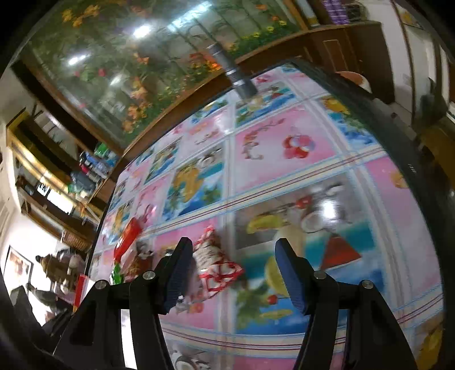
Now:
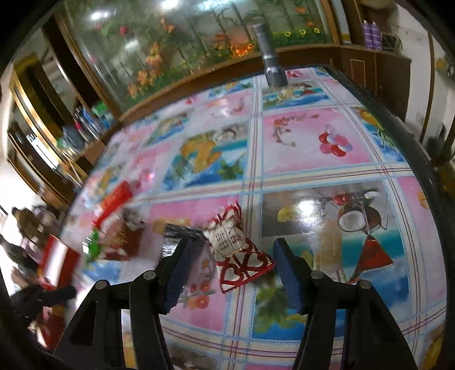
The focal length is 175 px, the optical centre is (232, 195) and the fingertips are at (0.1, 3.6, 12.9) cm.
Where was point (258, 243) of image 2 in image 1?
[234, 255]
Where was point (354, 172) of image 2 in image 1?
[317, 170]
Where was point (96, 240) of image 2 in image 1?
[118, 272]
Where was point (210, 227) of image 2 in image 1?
[194, 248]
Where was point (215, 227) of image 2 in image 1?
[199, 247]
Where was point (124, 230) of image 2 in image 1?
[137, 260]
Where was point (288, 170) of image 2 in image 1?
[257, 183]
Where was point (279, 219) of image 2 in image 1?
[248, 231]
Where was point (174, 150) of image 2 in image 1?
[168, 183]
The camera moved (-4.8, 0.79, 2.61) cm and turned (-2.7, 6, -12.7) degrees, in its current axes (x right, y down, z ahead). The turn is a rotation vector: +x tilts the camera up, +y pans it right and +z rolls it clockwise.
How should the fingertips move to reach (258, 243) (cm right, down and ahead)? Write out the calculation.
In image 1: (234, 255)
Lens distortion: small
Without the rotation = (234, 255) rotated by (2.7, -6, 12.7) degrees = (204, 243)
Parallax in x = 204 - 258 = -54 px
Pixels from centre = 204 - 232 = -28 px
Depth = (focal length × move right - pixels from centre × move ahead) / parallax = (175 × (-4.8) - (-28) × 2.61) / (-54) = (-840 - (-73.08)) / (-54) = -766.92 / (-54) = 14.2 cm
Right of the camera = (x - centre x) × depth / focal length = (258 - 232) × 14.2 / 175 = 2.1 cm
Down from the camera = (y - centre y) × depth / focal length = (243 - 195) × 14.2 / 175 = 3.9 cm
From the fingertips = (right, down, depth) - fingertips = (2.1, 3.9, 14.2) - (0.1, 3.6, 12.9) = (2.0, 0.3, 1.3) cm
Between the fingers? maybe
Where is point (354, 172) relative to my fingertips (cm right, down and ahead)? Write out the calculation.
In image 1: (317, 170)
Lens distortion: too large to triangulate
Depth by eye ≈ 14.0 cm
Right of the camera ≈ 11.9 cm
Down from the camera ≈ -2.3 cm
From the fingertips = (right, down, depth) - fingertips = (11.9, -2.3, 14.0) - (0.1, 3.6, 12.9) = (11.8, -5.9, 1.1) cm
Between the fingers? no
